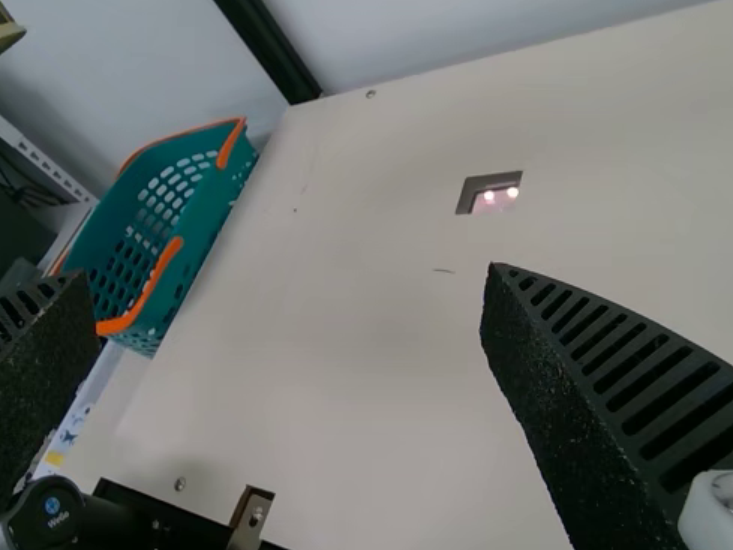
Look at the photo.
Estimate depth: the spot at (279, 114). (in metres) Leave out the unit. 1.021
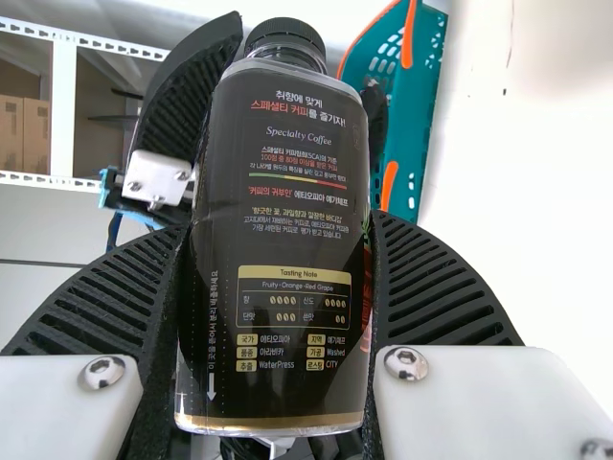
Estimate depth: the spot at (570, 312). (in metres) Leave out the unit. 0.315
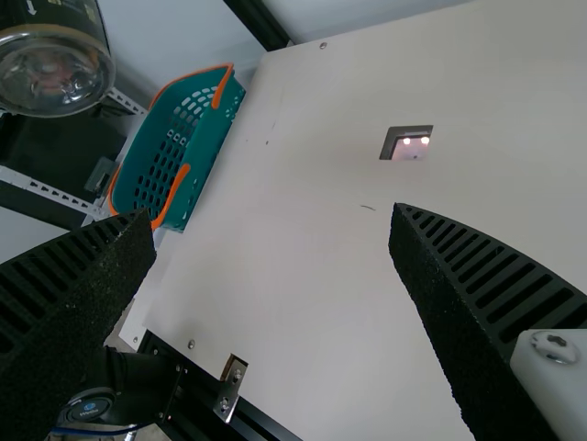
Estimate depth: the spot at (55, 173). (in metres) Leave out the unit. 1.101
